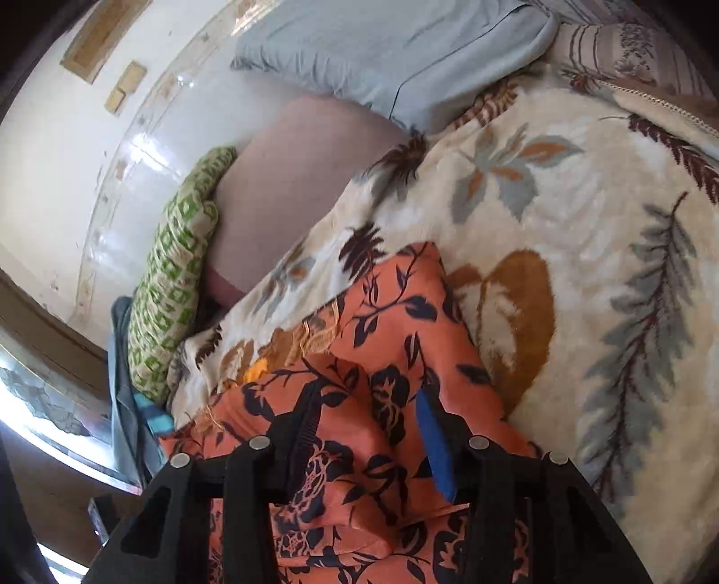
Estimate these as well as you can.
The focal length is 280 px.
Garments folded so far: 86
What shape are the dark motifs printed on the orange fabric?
They are shaped like leaves and flowers on curling stems.
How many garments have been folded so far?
So far, 86 garments have been folded.
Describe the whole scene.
A bed is covered with a cream blanket that has a large leaf pattern, and several pillows lie along its far side by a pale wall. A piece of orange fabric with a dark floral print lies crumpled on the blanket. Black gripper parts reach in from the bottom of the view.
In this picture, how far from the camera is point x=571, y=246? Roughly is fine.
approximately 6 in
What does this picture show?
It shows crumpled orange floral fabric on a bed with a leaf-patterned blanket and pillows, seen from above a black gripper.
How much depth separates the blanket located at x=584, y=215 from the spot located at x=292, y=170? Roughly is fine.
approximately 11 in
